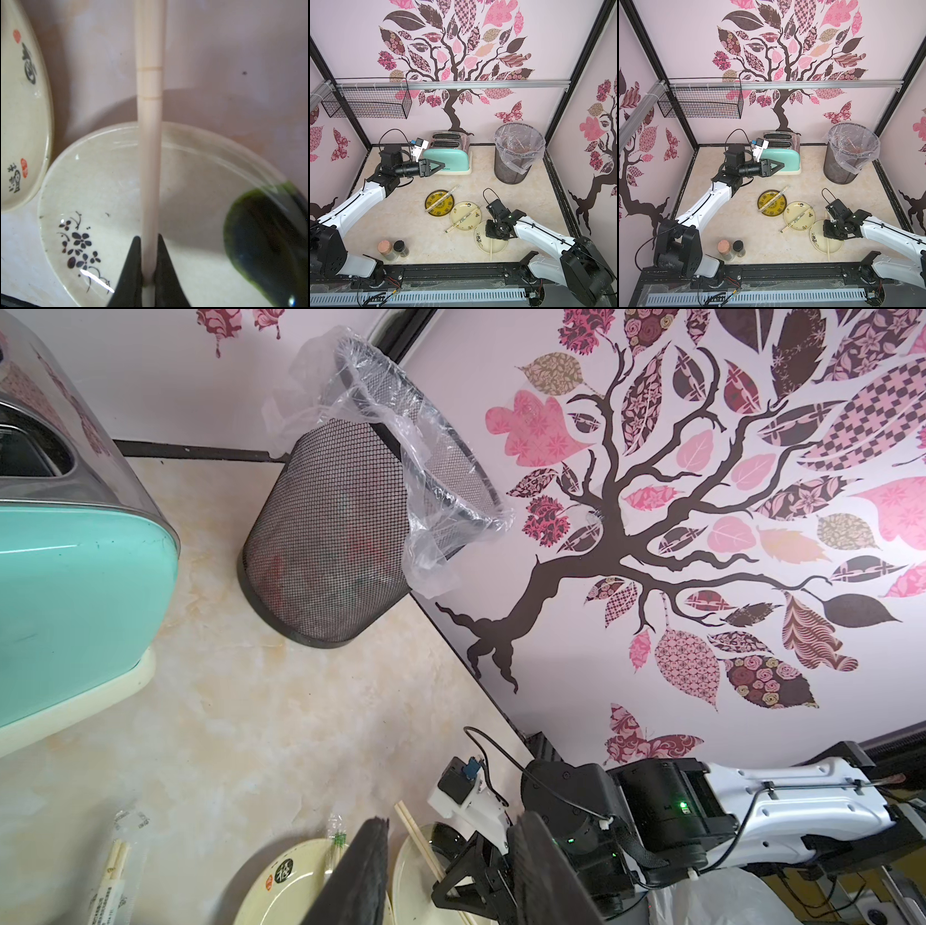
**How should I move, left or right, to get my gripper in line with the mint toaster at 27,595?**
Left

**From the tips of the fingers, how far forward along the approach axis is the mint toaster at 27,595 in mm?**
Approx. 92 millimeters

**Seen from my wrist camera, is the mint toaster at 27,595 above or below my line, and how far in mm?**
Up by 25 millimeters

